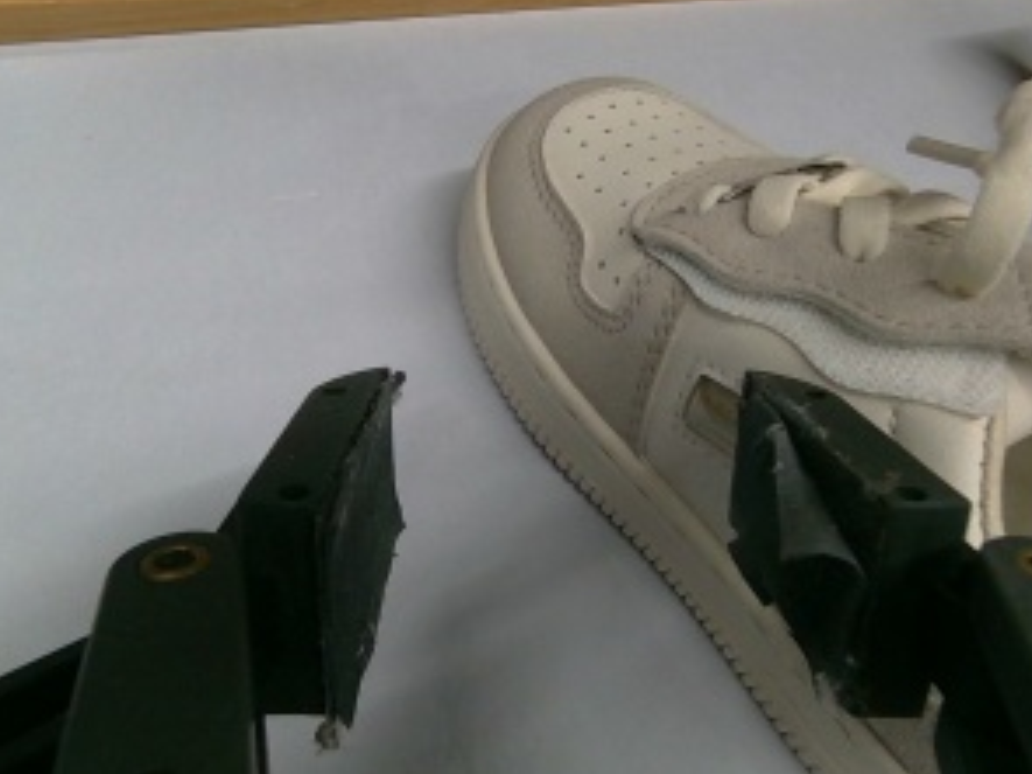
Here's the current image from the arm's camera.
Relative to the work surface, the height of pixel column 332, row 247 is 0.0 cm.
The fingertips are 3.3 cm off the work surface.
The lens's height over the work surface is 12.8 cm.
